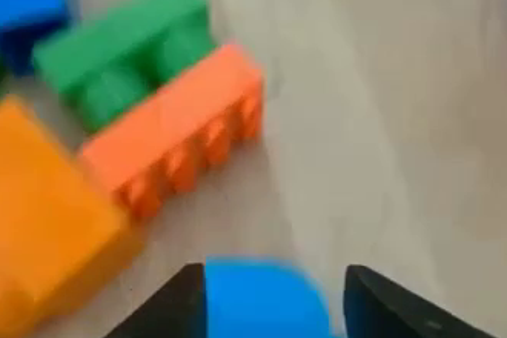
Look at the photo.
[request] Suppose the image is mirrored so that its left and right trade places. Is the orange brick at (146, 157) then on the left or right side?
[reply] right
[request] If you guide a person facing the camera toward the orange brick at (146, 157) by clock directions, with 12 straight ahead, is it closer to 9 o'clock or 3 o'clock?
[reply] 3 o'clock
[request] If the items were listed from top to bottom as they appear in the image, would the green studded plastic brick at (112, 59) come before the orange brick at (146, 157)?
[reply] yes
[request] If the gripper moved a little to the right in this view, would it get closer to the green studded plastic brick at (112, 59)?
[reply] no
[request] Would cropping away the right half of the photo leave the green studded plastic brick at (112, 59) in it?
[reply] yes
